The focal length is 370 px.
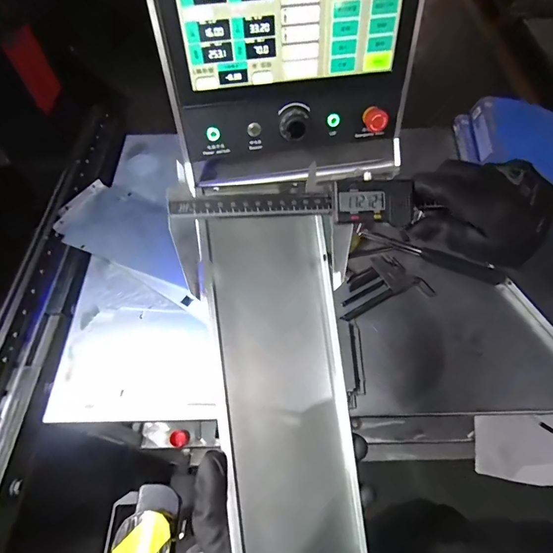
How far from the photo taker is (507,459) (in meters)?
0.810

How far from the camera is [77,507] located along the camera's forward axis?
44.83 inches

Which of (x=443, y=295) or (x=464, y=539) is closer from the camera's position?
(x=464, y=539)

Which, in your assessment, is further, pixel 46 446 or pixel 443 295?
pixel 46 446

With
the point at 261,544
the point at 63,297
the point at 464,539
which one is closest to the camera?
the point at 261,544

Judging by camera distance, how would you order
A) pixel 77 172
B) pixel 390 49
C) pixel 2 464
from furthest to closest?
pixel 77 172 > pixel 390 49 > pixel 2 464

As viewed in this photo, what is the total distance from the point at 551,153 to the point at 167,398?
2.939ft

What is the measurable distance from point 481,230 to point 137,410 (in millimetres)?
504

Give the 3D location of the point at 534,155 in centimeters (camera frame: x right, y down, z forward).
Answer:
(55.8, -26.2, 79.4)

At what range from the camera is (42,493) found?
1087mm

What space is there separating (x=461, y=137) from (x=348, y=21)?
0.427 metres

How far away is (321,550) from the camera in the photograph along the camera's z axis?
0.323 m

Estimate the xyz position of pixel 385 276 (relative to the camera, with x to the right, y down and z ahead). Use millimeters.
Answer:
(198, 0, 664)

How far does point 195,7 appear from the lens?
1.771 ft

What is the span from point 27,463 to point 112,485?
26.5cm

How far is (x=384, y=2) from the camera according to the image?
576 mm

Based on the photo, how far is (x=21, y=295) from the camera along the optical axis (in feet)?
2.126

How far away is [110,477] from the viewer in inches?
47.31

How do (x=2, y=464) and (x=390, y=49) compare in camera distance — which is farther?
(x=390, y=49)

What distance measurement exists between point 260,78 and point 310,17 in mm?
117

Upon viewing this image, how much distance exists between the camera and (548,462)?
827 millimetres

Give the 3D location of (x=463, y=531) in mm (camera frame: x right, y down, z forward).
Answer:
(193, 263, 377)

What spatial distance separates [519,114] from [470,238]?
0.660 m
